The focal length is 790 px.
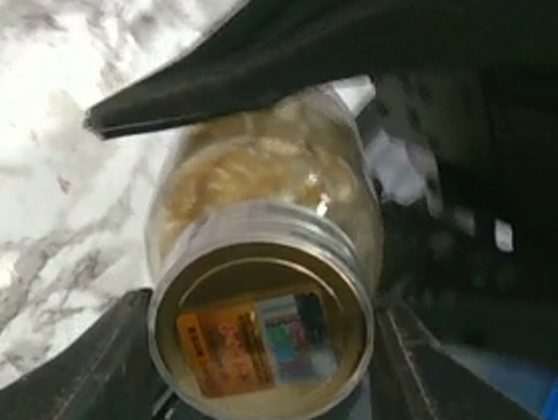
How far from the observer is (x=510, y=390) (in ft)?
2.66

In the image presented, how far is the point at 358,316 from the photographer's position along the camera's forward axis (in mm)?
138

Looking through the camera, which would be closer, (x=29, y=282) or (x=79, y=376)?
(x=79, y=376)

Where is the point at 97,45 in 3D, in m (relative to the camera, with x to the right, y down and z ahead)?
(-0.110, -0.100, 0.480)

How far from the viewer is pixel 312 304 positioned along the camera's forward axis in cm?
13.7

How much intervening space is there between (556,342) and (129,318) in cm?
9.4

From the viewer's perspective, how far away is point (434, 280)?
192 millimetres

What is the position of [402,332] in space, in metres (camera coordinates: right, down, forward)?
(0.021, 0.020, 0.131)

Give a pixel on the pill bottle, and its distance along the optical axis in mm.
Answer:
[259, 320], 138 mm

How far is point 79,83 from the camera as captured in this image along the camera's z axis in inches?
18.32

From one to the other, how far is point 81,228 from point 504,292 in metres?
0.32

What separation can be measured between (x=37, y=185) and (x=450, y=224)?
282 millimetres

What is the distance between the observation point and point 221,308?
0.14m

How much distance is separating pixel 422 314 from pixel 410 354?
0.233 feet

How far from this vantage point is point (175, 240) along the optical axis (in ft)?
0.51

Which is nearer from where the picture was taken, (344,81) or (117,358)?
(117,358)

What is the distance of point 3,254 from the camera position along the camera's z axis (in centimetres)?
40.9
